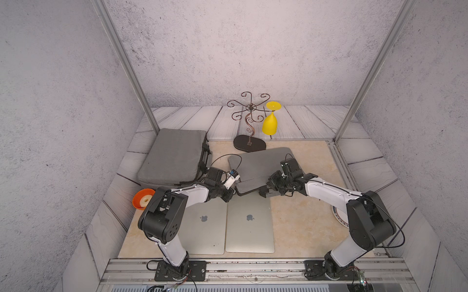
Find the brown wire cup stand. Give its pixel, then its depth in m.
(249, 142), 1.180 m
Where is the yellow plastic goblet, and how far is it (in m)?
(269, 122), 0.979 m
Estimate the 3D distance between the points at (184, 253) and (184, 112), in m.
0.770
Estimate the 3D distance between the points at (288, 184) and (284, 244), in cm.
28.0
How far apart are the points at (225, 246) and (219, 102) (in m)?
0.752
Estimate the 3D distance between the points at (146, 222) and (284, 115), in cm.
93.1
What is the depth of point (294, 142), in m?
1.225
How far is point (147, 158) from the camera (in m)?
1.034
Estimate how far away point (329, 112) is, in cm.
111.8
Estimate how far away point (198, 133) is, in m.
1.174
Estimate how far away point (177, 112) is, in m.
1.116
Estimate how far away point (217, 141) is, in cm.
123.9
